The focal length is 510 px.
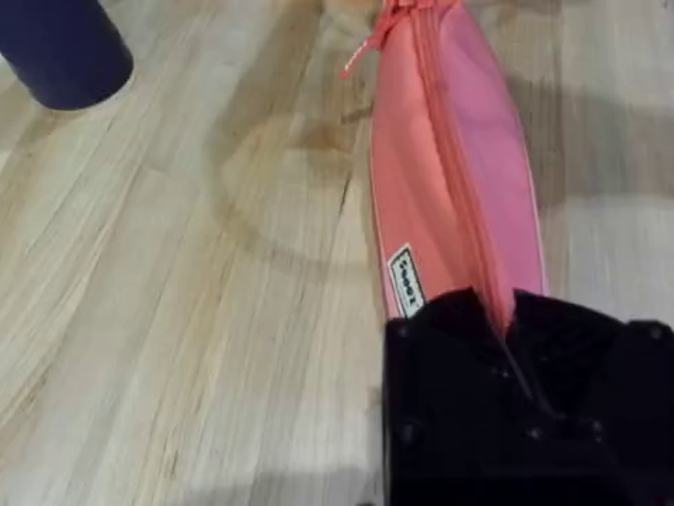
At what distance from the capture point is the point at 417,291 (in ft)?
0.739

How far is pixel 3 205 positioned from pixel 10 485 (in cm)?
17.3

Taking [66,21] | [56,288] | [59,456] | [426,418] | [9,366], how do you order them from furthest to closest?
[66,21]
[56,288]
[9,366]
[59,456]
[426,418]

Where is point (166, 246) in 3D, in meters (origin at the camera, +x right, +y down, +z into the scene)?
(-0.102, -0.004, 0.315)

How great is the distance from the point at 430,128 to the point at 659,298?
0.165 meters

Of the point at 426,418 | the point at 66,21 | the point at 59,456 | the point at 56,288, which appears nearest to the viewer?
the point at 426,418

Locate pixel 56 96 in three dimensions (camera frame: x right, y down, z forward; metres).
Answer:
(-0.192, -0.107, 0.367)

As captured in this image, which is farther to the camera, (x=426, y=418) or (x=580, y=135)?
(x=580, y=135)

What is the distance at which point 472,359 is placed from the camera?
13.1 cm

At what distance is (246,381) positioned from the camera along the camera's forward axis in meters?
0.271

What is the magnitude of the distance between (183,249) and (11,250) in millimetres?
105

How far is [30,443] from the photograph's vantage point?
0.875ft

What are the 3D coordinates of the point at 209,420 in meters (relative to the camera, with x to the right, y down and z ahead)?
(-0.064, 0.085, 0.263)

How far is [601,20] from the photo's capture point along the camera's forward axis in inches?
14.84

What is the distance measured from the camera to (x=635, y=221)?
0.294 m

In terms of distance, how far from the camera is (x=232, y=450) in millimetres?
255

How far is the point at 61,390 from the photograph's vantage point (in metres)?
0.279

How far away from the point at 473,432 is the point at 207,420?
18.9 centimetres

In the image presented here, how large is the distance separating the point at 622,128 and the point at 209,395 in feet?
1.000

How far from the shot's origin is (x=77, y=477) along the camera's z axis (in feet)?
0.842

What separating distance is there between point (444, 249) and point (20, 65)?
0.310m

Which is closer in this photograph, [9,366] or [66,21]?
[9,366]

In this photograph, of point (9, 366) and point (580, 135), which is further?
point (580, 135)
